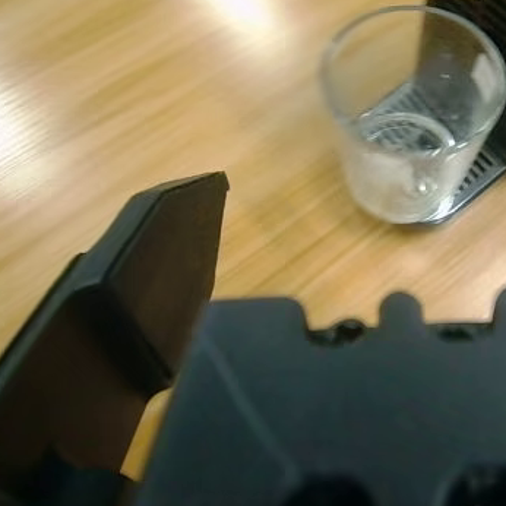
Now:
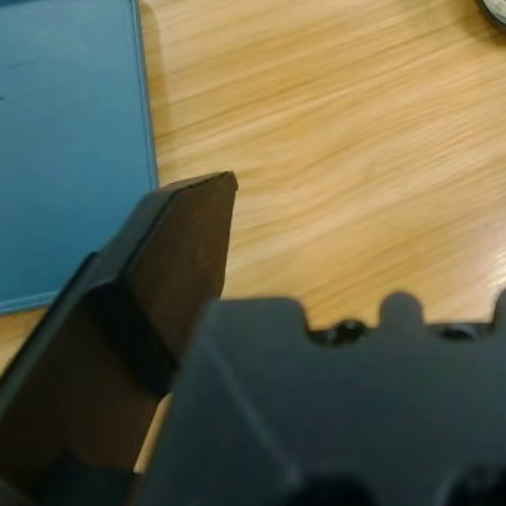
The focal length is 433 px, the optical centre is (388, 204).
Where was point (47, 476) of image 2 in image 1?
on the gripper
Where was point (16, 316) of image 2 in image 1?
out of view
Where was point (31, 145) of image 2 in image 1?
out of view
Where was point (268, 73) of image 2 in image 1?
hidden
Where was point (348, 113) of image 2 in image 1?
hidden
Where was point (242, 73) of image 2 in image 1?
hidden
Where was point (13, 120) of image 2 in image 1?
out of view
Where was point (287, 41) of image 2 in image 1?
hidden
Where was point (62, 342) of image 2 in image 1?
on the gripper
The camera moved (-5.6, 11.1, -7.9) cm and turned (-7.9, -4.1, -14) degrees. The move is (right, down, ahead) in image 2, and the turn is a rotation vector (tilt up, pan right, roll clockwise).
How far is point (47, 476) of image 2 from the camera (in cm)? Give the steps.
Same point in image 1: it moves with the camera, so can't triangulate
Depth by eye: about 6.1 cm
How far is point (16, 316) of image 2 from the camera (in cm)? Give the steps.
Same point in image 1: out of view, so can't triangulate
Depth by eye: about 26.1 cm
